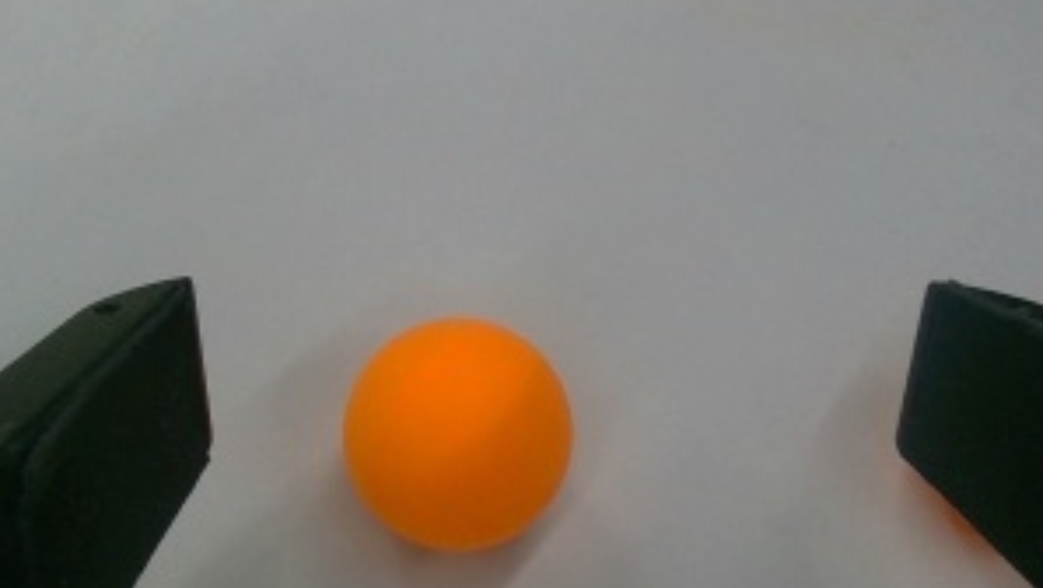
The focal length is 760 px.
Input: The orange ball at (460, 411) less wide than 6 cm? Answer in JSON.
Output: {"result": true}
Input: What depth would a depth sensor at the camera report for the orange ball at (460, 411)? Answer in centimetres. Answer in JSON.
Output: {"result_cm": 12.1}
